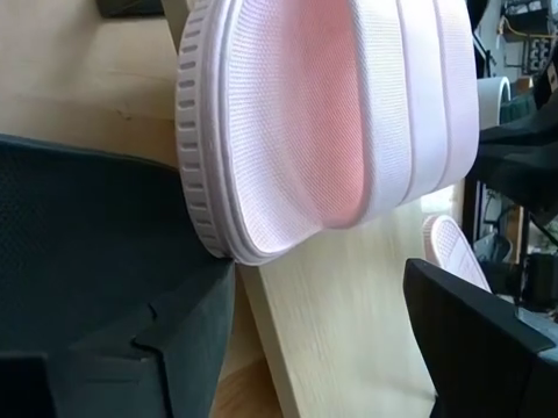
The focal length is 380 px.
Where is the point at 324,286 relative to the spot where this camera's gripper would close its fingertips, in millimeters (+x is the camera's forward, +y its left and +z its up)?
(96, -11, -22)

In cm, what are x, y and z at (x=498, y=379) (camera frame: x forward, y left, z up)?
(6.3, -3.8, -2.9)

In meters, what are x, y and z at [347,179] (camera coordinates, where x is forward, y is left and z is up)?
(0.122, -0.022, 0.010)

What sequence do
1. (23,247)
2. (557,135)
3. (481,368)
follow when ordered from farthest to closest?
(557,135), (23,247), (481,368)

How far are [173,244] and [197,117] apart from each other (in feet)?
0.236

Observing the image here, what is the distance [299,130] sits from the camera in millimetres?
121

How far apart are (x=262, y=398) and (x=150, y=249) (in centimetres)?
13.4

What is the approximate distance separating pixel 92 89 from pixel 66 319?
84 millimetres

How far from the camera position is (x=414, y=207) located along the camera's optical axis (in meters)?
0.310

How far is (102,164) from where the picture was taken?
134 millimetres

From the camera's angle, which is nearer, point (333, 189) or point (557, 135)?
point (333, 189)

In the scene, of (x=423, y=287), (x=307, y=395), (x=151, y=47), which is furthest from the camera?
(x=307, y=395)

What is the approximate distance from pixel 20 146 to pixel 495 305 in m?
0.133

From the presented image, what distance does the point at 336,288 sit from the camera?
214mm

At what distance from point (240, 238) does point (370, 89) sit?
0.059 meters

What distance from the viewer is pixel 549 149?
250mm

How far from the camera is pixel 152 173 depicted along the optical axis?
147mm

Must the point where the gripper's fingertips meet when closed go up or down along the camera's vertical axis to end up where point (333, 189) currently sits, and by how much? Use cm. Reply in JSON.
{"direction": "up", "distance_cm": 2.6}

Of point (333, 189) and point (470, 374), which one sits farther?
point (333, 189)

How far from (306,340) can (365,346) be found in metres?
0.074

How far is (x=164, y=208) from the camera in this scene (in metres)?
0.152

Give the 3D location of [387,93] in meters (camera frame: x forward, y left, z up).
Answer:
(0.117, -0.034, 0.036)

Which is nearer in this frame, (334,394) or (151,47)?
(151,47)

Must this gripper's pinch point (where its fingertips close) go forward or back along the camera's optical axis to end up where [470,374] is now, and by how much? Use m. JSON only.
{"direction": "back", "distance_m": 0.037}

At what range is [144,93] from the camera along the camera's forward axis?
0.161 metres

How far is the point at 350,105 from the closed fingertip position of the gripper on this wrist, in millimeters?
53

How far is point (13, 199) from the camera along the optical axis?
4.51 inches
